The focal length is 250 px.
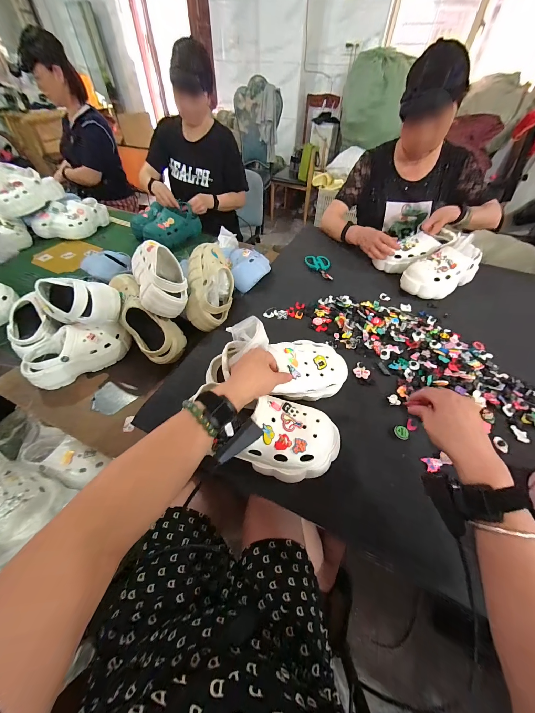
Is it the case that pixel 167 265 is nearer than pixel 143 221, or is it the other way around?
pixel 167 265

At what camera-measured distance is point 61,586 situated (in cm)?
20.8

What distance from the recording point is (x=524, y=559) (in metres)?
0.255

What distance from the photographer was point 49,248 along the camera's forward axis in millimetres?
1029

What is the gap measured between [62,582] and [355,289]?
2.705ft

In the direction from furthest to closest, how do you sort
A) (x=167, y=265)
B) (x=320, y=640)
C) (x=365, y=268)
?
1. (x=365, y=268)
2. (x=167, y=265)
3. (x=320, y=640)

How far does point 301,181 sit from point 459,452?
265.2 centimetres

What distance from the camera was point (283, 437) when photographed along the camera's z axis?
39.8cm

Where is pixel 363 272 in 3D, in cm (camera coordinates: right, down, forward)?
(31.2, -27.3, 83.0)

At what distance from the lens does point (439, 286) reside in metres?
0.721

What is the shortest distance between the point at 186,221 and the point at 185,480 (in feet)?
3.679

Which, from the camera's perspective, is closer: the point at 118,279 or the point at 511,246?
the point at 118,279

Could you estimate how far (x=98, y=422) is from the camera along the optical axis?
59.8cm

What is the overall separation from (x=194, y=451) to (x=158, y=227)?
1048 millimetres

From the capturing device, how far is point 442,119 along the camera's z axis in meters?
0.729

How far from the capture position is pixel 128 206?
1.678m

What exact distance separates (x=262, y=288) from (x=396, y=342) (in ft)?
1.352

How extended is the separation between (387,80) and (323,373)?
102.77 inches

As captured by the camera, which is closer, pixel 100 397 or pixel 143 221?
pixel 100 397

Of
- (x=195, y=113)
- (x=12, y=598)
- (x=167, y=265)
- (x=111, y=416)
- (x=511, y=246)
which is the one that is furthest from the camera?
(x=511, y=246)

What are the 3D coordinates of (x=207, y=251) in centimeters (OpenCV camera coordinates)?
(-16.6, -29.1, 70.8)

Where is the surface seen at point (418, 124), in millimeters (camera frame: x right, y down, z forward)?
(440, -680, 745)

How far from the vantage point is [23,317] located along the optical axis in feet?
2.221
